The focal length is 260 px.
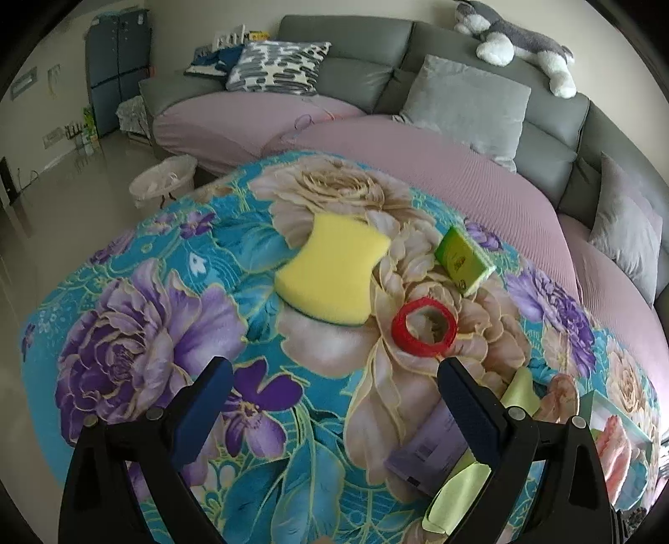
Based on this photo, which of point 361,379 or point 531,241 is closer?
point 361,379

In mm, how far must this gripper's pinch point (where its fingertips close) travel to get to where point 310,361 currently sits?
62

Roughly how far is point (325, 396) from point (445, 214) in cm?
29.8

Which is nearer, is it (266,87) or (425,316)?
(425,316)

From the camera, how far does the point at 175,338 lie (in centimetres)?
17.8

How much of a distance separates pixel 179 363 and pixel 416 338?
0.20 metres

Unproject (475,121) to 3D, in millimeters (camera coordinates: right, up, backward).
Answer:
(422, 495, -559)

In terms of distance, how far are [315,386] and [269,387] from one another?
0.03 meters

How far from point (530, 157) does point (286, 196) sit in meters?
0.84

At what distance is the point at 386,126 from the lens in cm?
58.2

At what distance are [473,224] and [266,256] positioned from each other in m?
0.31

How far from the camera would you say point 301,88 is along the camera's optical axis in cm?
77.3

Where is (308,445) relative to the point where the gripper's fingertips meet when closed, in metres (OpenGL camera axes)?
(-0.016, -0.071, -0.019)

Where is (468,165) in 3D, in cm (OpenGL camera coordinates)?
(31.8, 28.9, -49.4)

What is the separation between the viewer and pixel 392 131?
55.7cm

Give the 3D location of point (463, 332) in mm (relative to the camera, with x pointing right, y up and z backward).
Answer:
(122, -42, -218)

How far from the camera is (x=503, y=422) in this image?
6.2 centimetres

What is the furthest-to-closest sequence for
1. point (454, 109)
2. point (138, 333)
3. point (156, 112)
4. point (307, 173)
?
point (156, 112)
point (454, 109)
point (307, 173)
point (138, 333)

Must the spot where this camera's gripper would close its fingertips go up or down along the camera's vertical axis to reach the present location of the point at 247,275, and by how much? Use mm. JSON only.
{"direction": "up", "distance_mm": 46}

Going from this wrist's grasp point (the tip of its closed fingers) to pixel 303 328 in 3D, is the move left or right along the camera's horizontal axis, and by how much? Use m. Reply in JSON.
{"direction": "left", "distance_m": 0.023}

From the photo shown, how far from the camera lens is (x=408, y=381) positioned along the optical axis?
18.8 centimetres

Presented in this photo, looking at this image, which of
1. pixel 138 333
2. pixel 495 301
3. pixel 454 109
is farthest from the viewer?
pixel 454 109

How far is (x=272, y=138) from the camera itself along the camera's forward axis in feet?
1.81

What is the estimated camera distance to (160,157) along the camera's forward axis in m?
0.87

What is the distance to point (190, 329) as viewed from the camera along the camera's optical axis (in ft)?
0.61

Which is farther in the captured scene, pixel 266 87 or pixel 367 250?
pixel 266 87

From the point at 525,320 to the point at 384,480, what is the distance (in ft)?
0.77
